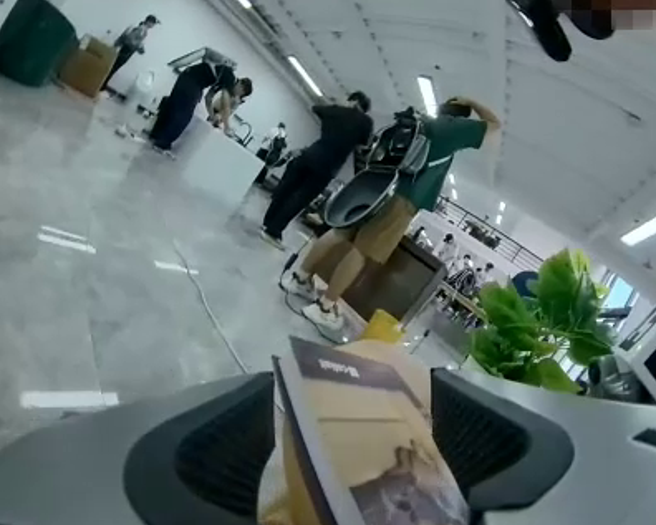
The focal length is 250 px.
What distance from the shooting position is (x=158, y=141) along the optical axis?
2324mm

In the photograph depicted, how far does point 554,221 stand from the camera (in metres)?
3.046

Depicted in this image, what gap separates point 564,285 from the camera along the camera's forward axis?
0.908 ft

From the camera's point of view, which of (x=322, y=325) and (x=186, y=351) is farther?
(x=322, y=325)

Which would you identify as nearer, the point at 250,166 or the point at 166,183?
the point at 166,183

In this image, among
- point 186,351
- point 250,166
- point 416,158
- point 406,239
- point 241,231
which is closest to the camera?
point 186,351

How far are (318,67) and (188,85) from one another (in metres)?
3.054

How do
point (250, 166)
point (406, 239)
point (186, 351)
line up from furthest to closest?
point (250, 166)
point (406, 239)
point (186, 351)

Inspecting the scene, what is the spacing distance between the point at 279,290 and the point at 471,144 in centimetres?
141.7

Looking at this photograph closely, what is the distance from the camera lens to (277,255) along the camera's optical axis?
2069 millimetres

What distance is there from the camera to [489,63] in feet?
5.659

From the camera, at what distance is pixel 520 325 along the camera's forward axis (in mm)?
259

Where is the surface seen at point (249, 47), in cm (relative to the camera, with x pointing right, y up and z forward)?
(-167.3, 424.9, 396.8)

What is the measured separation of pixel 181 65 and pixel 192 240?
2.325 metres

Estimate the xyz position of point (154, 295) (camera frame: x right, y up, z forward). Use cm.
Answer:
(-59.7, -11.7, 78.5)

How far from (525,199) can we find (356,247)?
3795 millimetres

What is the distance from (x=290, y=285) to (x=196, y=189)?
1394 mm

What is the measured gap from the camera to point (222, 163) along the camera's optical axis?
2.404 meters

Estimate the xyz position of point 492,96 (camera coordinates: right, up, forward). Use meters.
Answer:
(1.792, 1.847, 2.095)

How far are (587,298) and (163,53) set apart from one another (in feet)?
18.875

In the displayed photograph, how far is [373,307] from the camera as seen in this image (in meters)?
1.624

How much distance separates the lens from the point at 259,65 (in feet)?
14.098

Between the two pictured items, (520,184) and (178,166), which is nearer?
(178,166)
